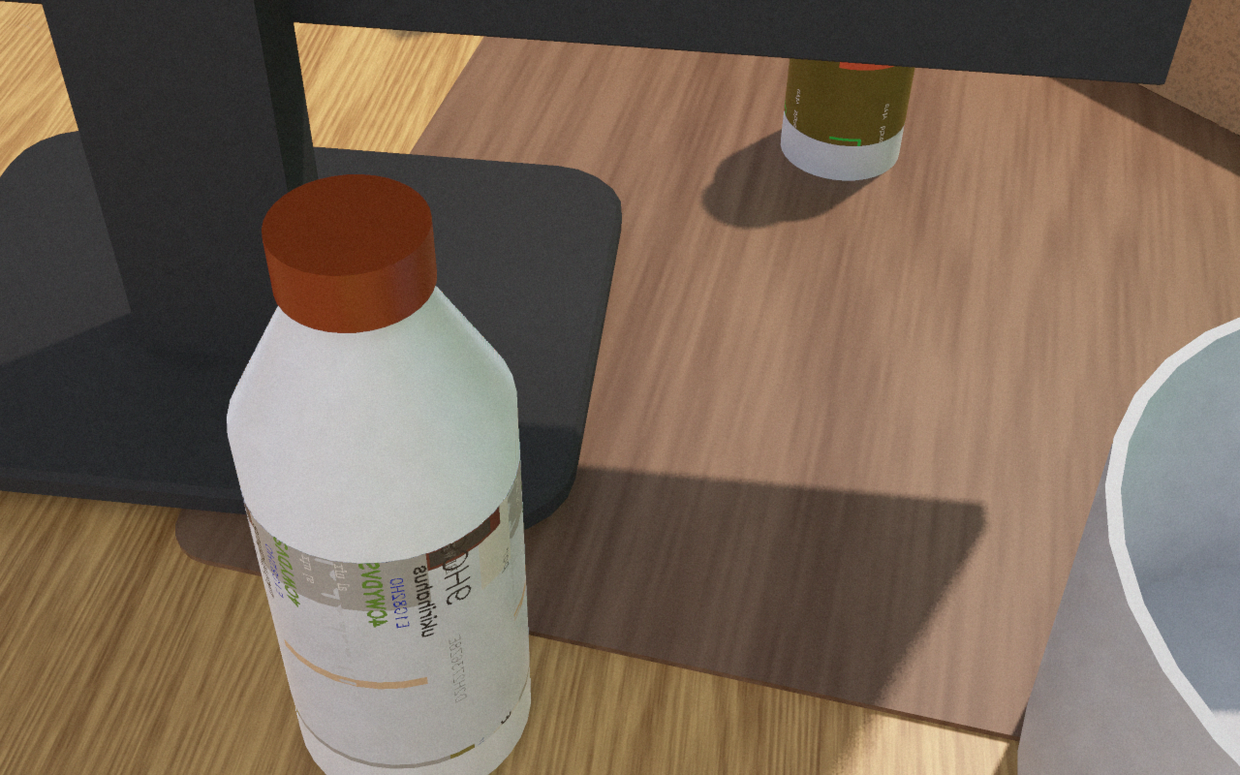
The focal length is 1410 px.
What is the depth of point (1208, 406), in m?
0.331
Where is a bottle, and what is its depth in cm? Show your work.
Position in the image: (384, 491)
Edges: (239, 482), (521, 469)
Apparent size = sqrt((521 - 239)^2 + (482 - 469)^2) = 282 px
Physical size ≈ 5.5 cm
Depth = focal length * physical size / apparent size = 1410 * 5.5 / 282 = 27.5 cm
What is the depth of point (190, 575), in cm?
38.3
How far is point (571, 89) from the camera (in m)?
0.561
